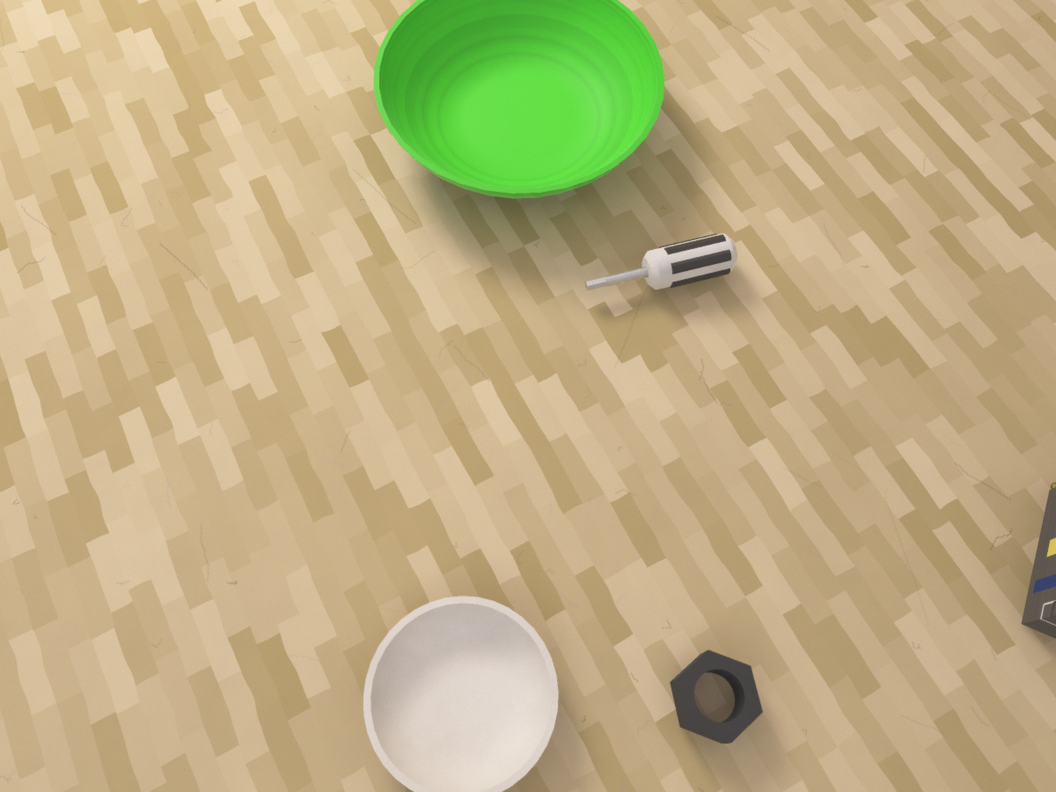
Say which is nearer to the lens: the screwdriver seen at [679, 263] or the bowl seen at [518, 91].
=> the screwdriver
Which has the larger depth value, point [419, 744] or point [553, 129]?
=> point [553, 129]
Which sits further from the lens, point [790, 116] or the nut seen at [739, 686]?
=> point [790, 116]
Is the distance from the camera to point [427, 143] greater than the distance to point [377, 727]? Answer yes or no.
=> yes
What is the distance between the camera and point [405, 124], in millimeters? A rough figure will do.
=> 455 millimeters
